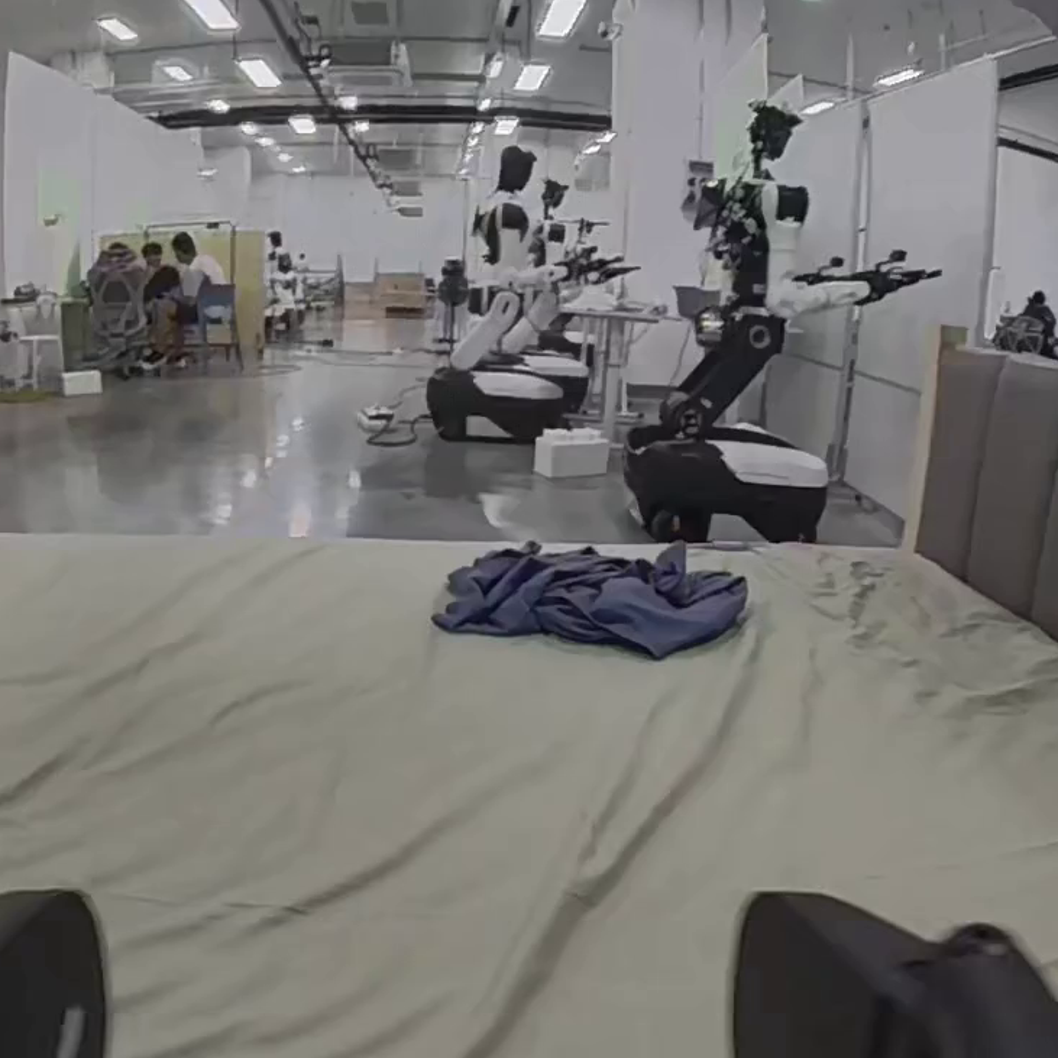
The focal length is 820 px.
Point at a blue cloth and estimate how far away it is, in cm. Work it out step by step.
Position in the image: (662, 608)
Edge pixels: (452, 597), (746, 603)
Size in pixels = √((746 - 452)² + (603 - 597)²) = 294 px
Actual size ≈ 34.4 cm
Depth = focal length · actual size / size in pixels = 820 · 34.4 / 294 = 95.9 cm
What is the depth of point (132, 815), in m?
0.557
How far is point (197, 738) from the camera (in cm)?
66.4
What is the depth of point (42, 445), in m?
4.281
